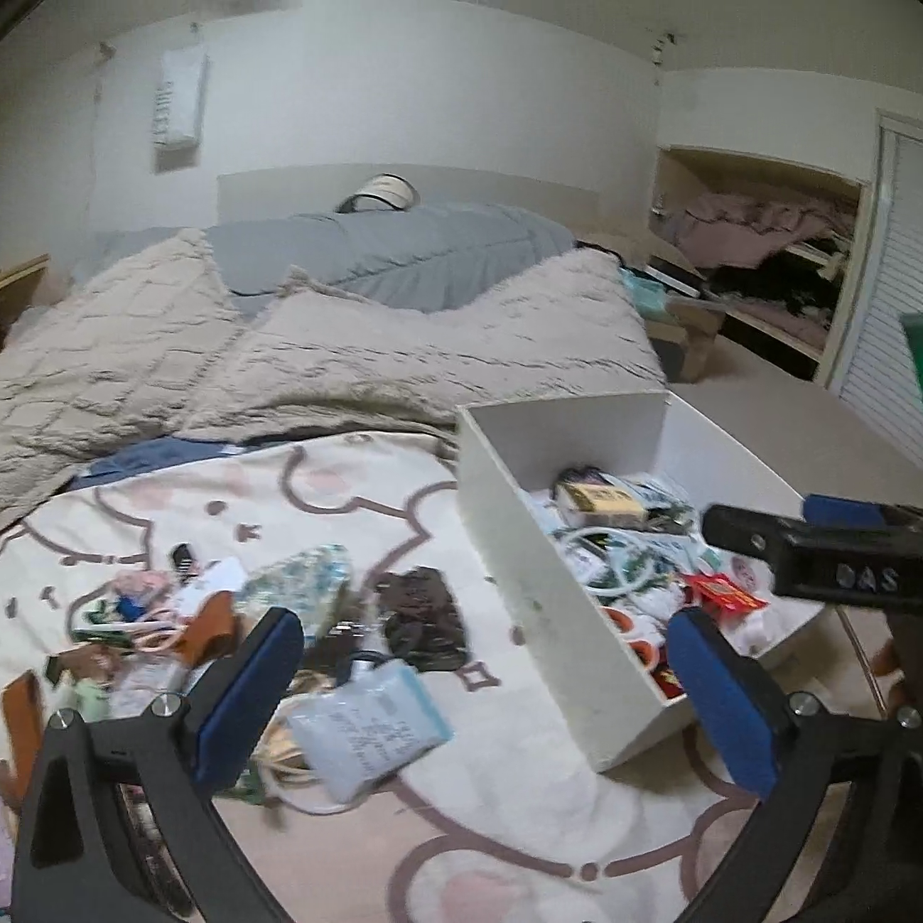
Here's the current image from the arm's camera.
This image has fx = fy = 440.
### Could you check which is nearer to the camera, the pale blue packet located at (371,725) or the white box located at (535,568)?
the pale blue packet

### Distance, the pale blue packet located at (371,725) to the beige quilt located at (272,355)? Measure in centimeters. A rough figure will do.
51cm

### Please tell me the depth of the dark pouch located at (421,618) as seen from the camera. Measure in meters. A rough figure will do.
0.30m

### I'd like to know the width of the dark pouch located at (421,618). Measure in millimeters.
60mm

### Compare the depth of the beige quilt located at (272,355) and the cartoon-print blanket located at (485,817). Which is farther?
the beige quilt

